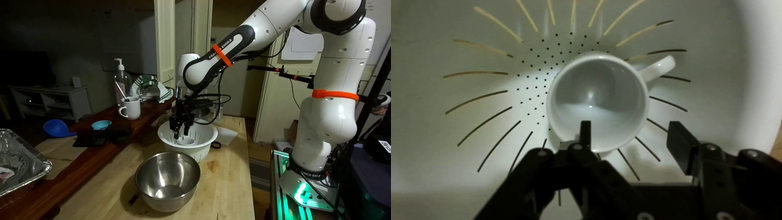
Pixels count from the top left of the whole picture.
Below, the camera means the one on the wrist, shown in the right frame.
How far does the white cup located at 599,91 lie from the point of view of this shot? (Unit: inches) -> 10.3 in, roughly.
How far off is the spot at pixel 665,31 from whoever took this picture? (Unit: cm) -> The camera is 20.8 cm from the spot at pixel 665,31.
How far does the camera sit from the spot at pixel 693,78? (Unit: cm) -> I'd estimate 20.6 cm.
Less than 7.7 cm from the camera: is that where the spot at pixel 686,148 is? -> No.
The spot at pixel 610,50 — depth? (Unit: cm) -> 26.6 cm from the camera.
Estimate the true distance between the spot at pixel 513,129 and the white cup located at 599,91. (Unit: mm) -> ~109 mm
